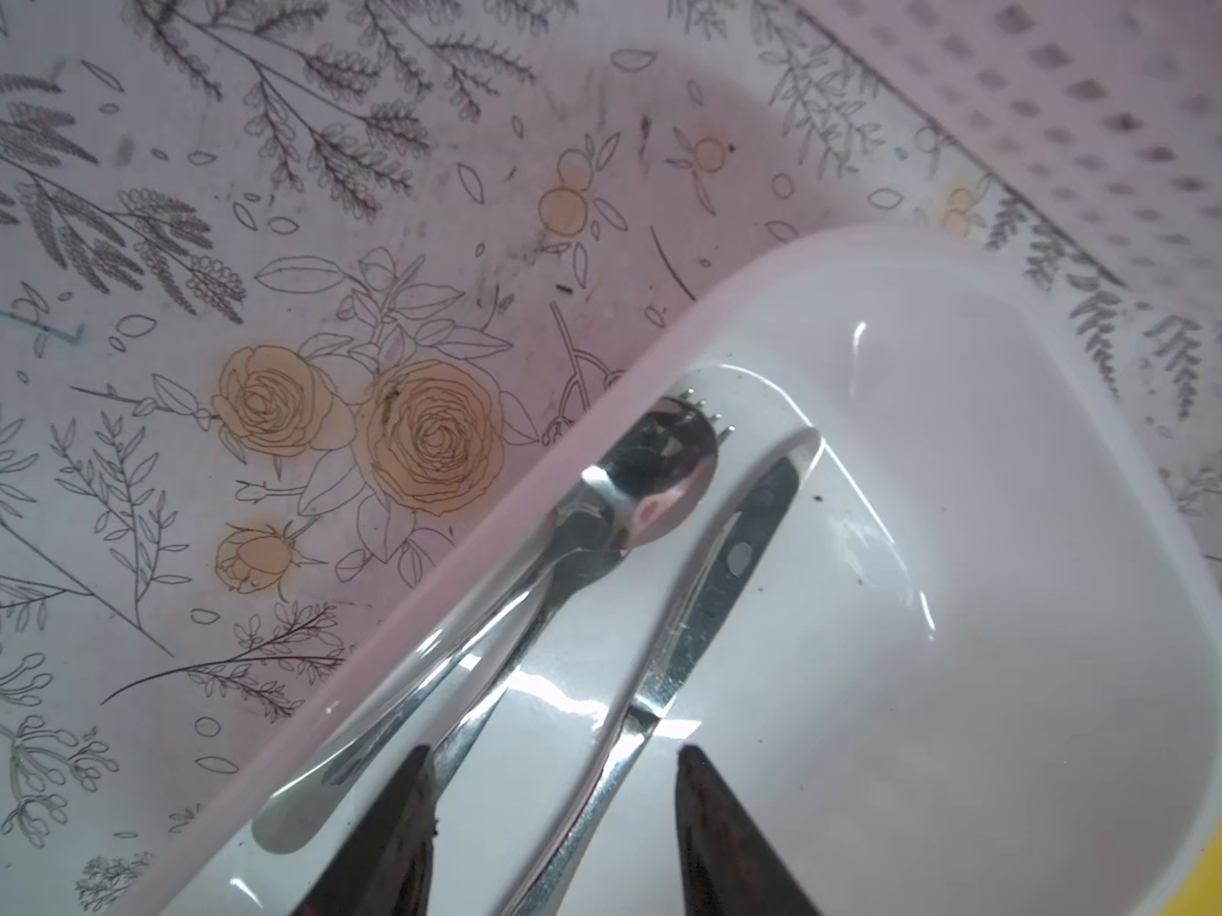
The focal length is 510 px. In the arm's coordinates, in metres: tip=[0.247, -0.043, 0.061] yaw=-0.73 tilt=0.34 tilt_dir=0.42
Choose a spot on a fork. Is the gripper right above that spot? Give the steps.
Fork: at (585, 570)
Going straight down, the gripper lands at: (525, 636)
Gap right in the image ≈ 0.017 m
Gap up in the image ≈ 0.018 m
Image right, in the arm's axes = (cos(yaw), sin(yaw)) = (cos(-0.73), sin(-0.73)) = (0.745, -0.667)
Image up, in the arm's axes = (-sin(yaw), cos(yaw)) = (0.667, 0.745)
Move = gap right × image right + gap up × image up = 0.017 × (0.745, -0.667) + 0.018 × (0.667, 0.745) = (0.025, 0.002) m
New position = tip + move = (0.247, -0.043) + (0.025, 0.002) = (0.272, -0.041) m
Distance to move = √(0.025² + 0.002²) = 0.025 m
Lined up (within 0.02 m)? 0.025 ≥ 0.02, so no
